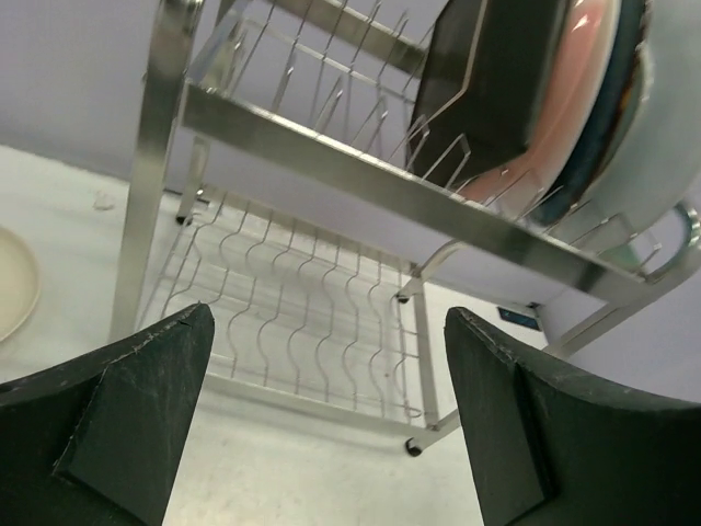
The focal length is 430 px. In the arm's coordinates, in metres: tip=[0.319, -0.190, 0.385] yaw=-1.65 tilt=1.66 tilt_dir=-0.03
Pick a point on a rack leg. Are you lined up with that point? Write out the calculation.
Rack leg: pixel (176, 22)
Spot straight below the gripper: below the image
Offset right in the image ~ -0.094 m
Offset up in the image ~ 0.138 m
Image right, in the arm's axes = (cos(yaw), sin(yaw)) = (cos(-1.65), sin(-1.65)) = (-0.079, -0.997)
Image up, in the arm's axes = (-sin(yaw), cos(yaw)) = (0.997, -0.079)
Move = offset right * image right + offset up * image up = -0.094 * (-0.079, -0.997) + 0.138 * (0.997, -0.079) = (0.145, 0.083) m
Goal = tip + move = (0.319, -0.190) + (0.145, 0.083) = (0.464, -0.107) m
Length of the move = sqrt(0.145**2 + 0.083**2) = 0.167 m
Lined up (within 0.02 m)? 0.167 >= 0.02, so no
